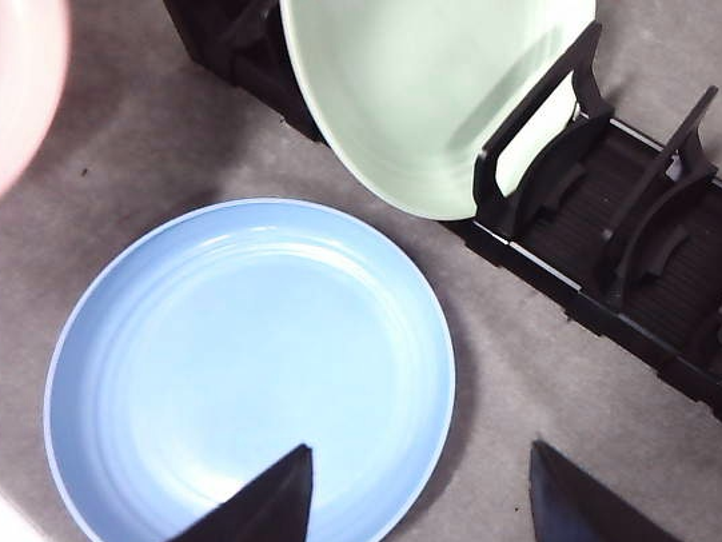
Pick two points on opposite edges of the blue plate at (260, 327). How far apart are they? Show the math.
Physical size ≈ 19.9 cm
Edges: (51, 365), (452, 410)
Size in pixels = √((452 − 51)² + (410 − 365)²) = 404 px
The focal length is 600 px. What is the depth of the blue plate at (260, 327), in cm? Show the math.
Depth = focal length × physical size ÷ size in pixels = 600 × 19.9 ÷ 404 = 29.6 cm
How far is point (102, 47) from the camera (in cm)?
39.7
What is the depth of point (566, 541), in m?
0.096
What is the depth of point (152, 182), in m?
0.363
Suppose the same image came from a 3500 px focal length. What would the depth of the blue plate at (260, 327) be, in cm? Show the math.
Depth = focal length × physical size ÷ size in pixels = 3500 × 19.9 ÷ 404 = 172.4 cm
